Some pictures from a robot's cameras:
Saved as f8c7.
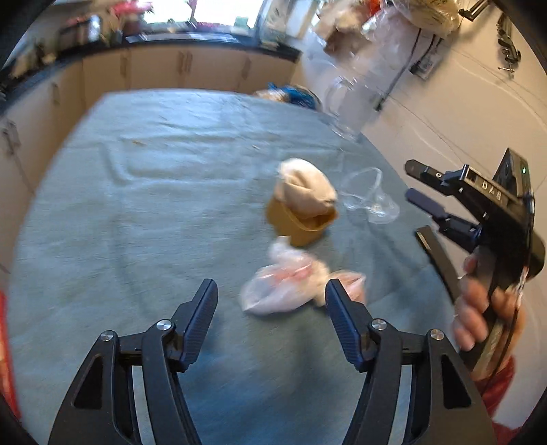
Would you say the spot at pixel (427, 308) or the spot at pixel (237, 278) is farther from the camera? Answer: The spot at pixel (427, 308)
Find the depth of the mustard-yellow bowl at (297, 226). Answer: 7.9 in
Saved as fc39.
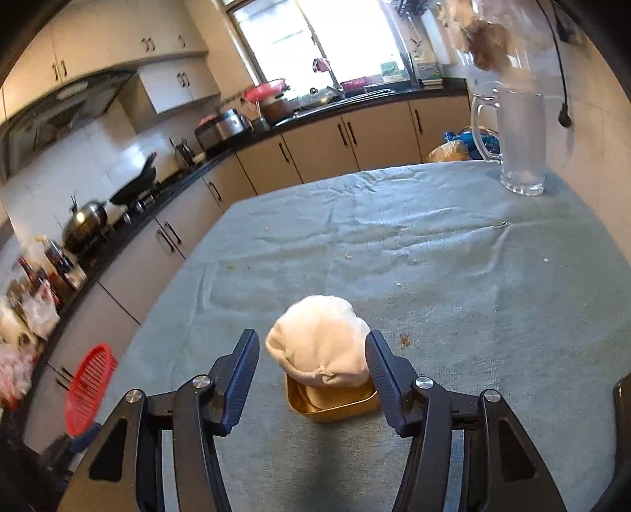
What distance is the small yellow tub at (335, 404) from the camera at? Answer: 5.3 in
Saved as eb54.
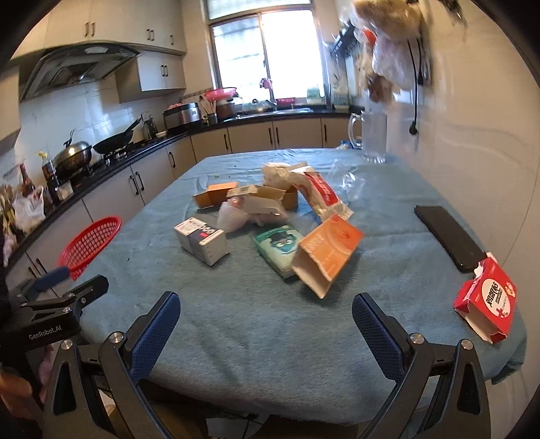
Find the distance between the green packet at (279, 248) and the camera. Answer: 9.4 in
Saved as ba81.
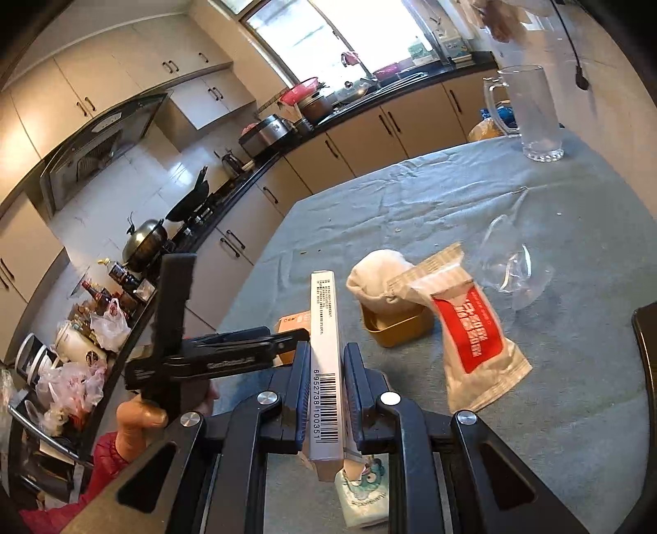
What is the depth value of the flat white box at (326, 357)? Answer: 4.2 in
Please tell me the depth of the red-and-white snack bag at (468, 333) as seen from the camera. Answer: 5.8 in
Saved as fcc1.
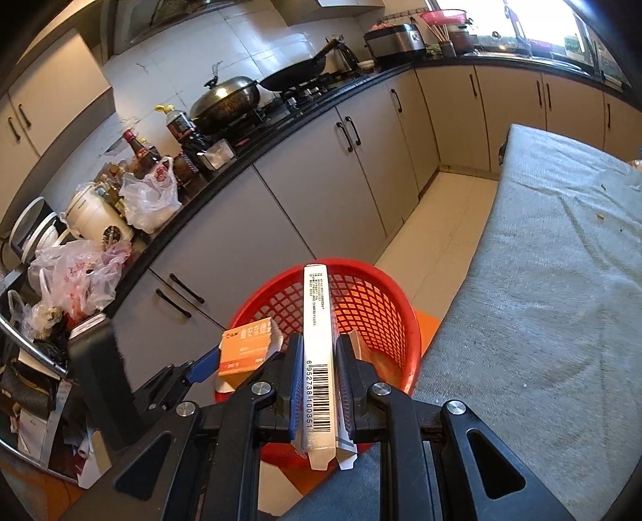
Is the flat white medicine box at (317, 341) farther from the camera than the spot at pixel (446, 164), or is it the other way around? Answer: The spot at pixel (446, 164)
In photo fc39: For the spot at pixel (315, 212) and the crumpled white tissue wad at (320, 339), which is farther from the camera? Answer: The spot at pixel (315, 212)
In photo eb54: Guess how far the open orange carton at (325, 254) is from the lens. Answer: 7.6 in
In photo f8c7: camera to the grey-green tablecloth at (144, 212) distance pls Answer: 7.1 in
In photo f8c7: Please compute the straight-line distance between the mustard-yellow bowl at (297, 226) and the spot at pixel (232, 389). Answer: 6.1 in
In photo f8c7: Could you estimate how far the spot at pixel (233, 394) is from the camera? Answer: 4.5 in
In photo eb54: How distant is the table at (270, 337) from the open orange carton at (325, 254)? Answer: 3.7 in
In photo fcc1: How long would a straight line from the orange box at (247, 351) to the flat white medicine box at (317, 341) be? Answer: 4.1 in
